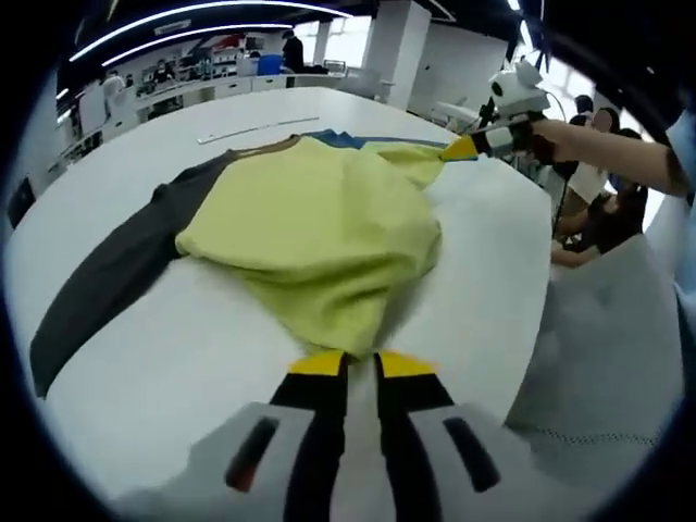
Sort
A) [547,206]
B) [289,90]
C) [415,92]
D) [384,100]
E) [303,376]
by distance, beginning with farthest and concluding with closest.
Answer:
[415,92], [384,100], [289,90], [547,206], [303,376]

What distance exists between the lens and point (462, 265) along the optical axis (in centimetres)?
21.5

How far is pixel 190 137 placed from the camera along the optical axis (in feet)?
1.15

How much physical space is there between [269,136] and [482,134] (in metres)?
0.36

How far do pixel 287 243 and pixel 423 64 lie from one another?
216.95 inches

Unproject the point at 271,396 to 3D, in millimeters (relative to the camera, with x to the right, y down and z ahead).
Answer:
(-51, 84, 109)

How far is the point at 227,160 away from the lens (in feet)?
0.88

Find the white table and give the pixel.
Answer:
[141,348]

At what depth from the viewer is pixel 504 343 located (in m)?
0.16

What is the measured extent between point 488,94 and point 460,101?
63.23 inches

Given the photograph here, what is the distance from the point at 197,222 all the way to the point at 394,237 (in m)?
0.19

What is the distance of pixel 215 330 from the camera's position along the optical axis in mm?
129

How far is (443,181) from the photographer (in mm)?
347

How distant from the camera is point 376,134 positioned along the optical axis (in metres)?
0.46

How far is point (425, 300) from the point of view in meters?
0.18

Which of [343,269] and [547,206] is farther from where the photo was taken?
[547,206]

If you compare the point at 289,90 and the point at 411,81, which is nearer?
the point at 289,90

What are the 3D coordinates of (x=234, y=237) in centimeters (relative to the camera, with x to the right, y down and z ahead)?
(-10.7, -1.5, 17.8)
